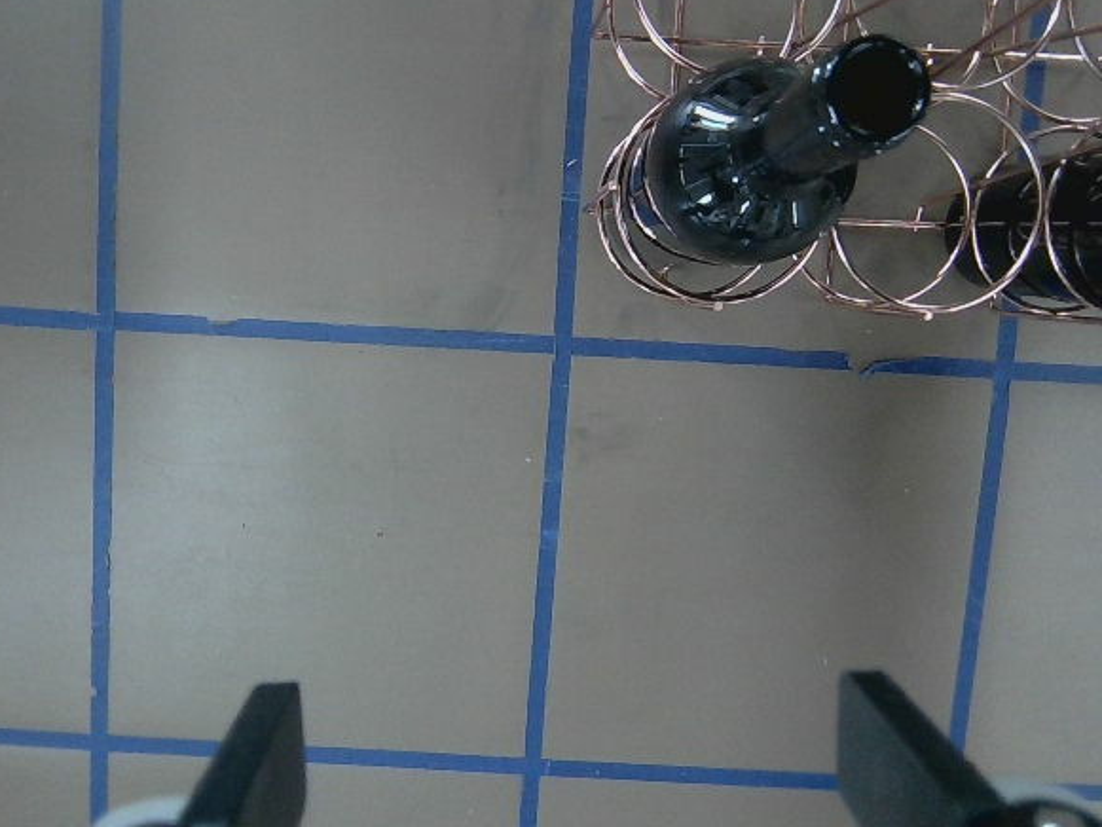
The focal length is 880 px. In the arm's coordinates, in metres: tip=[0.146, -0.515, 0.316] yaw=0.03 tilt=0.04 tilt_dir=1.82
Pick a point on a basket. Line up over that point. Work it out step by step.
Basket: pixel (951, 29)
Where the gripper would land: (529, 449)
Offset right in the picture ≈ 0.221 m
Offset up in the picture ≈ 0.217 m
Picture right, in the arm's axes = (cos(yaw), sin(yaw)) = (cos(0.03), sin(0.03)) = (1.000, 0.030)
Picture up, in the arm's axes = (-sin(yaw), cos(yaw)) = (-0.030, 1.000)
Move = offset right · picture right + offset up · picture up = 0.221 · (1.000, 0.030) + 0.217 · (-0.030, 1.000) = (0.214, 0.224) m
New position = tip + move = (0.146, -0.515) + (0.214, 0.224) = (0.360, -0.291) m
Distance to move = √(0.214² + 0.224²) = 0.310 m
Lined up before the move (within 0.02 m)? 0.310 ≥ 0.02, so no
